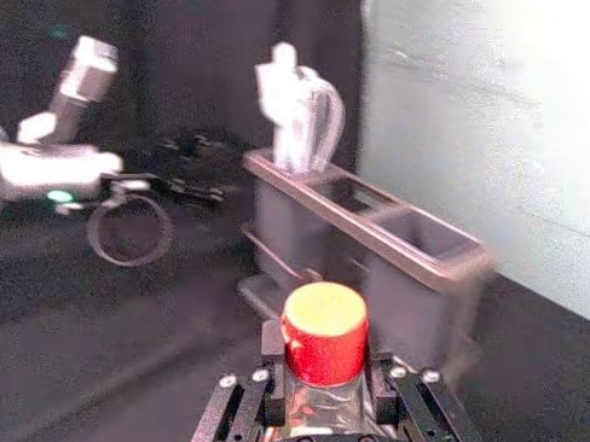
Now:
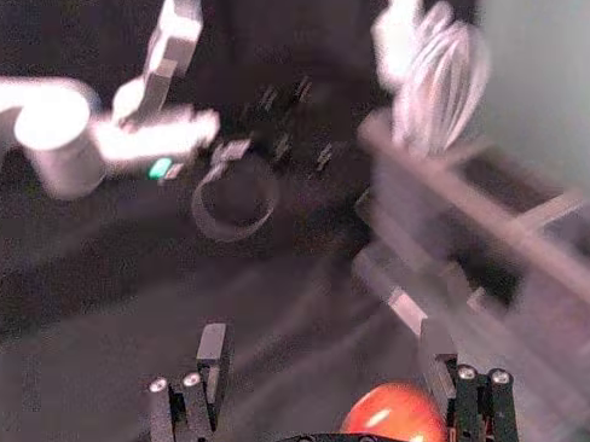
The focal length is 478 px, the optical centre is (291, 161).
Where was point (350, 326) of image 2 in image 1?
[231, 346]
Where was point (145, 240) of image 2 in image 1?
[34, 275]
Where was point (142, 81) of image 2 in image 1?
[51, 112]
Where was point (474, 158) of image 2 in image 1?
[336, 181]
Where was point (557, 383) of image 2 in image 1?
[398, 359]
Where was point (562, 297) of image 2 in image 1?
[395, 276]
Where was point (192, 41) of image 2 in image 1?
[110, 76]
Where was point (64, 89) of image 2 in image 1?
out of view
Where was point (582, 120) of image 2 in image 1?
[446, 196]
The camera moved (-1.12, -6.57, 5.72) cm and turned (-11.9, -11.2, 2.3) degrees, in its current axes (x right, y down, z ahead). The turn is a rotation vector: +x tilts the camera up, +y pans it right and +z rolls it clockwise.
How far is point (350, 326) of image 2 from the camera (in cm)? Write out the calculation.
Same point in image 1: (231, 346)
Lens distortion: small
With the camera's turn undone = (231, 346) rotated by (11.9, 11.2, -2.3) degrees = (331, 238)
Parallax in y = 238 - 326 = -88 px
Pixels from centre = 238 - 161 = 77 px
Depth = (focal length * move down - pixels from centre * move ahead) / parallax = (478 * (-6.57) - 77 * 5.72) / (-88) = (-3140.46 - 440.44) / (-88) = -3580.9 / (-88) = 40.7 cm
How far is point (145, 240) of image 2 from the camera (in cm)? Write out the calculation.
Same point in image 1: (34, 275)
Lens distortion: small
With the camera's turn undone = (34, 275) rotated by (11.9, 11.2, -2.3) degrees = (152, 176)
Parallax in y = 176 - 240 = -64 px
Pixels from centre = 176 - 161 = 15 px
Depth = (focal length * move down - pixels from centre * move ahead) / parallax = (478 * (-6.57) - 15 * 5.72) / (-64) = (-3140.46 - 85.8) / (-64) = -3226.26 / (-64) = 50.4 cm
